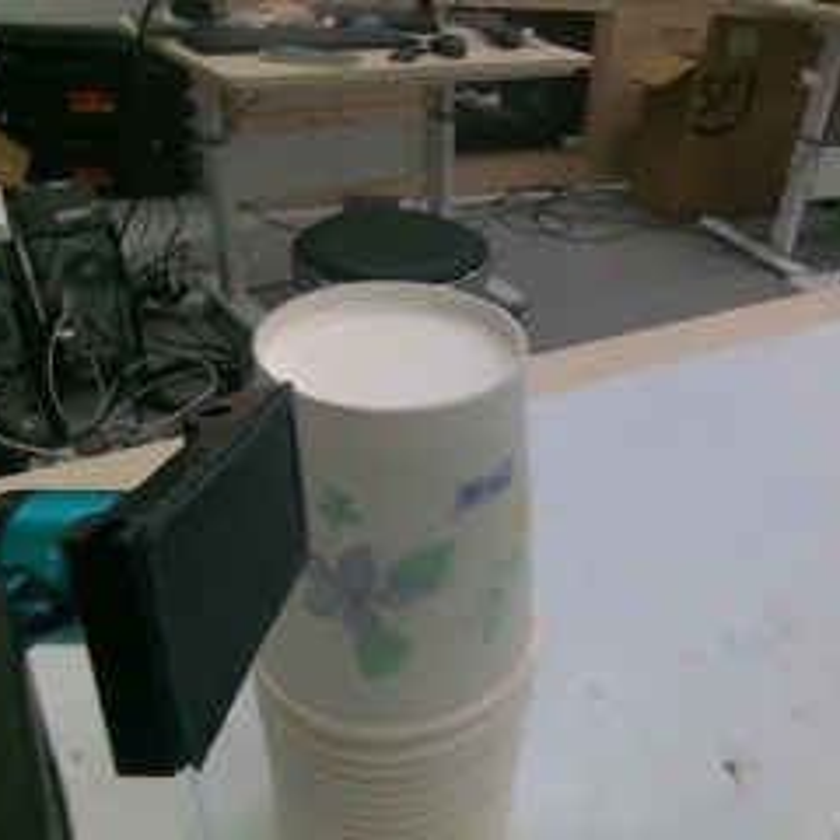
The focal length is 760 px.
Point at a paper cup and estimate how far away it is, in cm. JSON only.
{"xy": [404, 628], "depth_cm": 15.3}
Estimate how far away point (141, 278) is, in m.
1.85
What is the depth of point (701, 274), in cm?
232.6
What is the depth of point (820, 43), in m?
2.48
